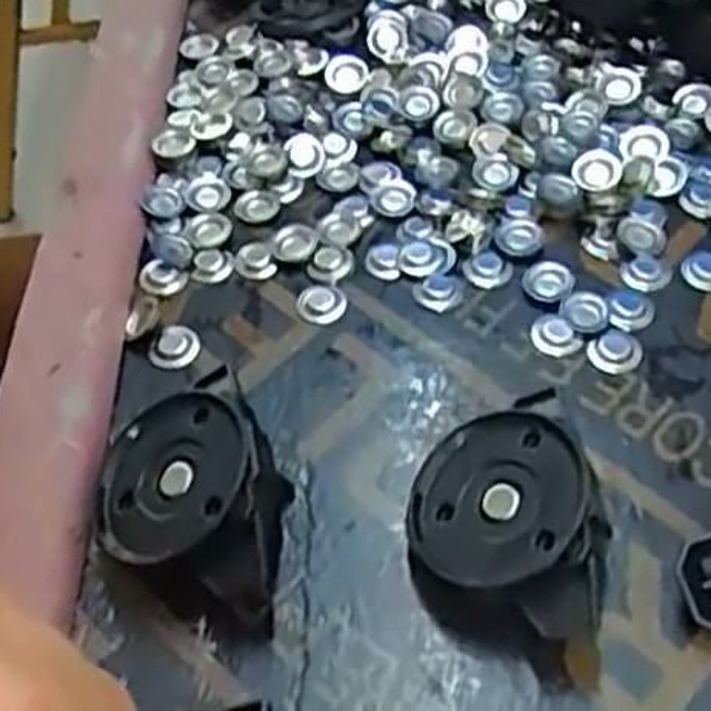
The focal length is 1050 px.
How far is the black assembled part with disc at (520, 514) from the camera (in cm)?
24.1
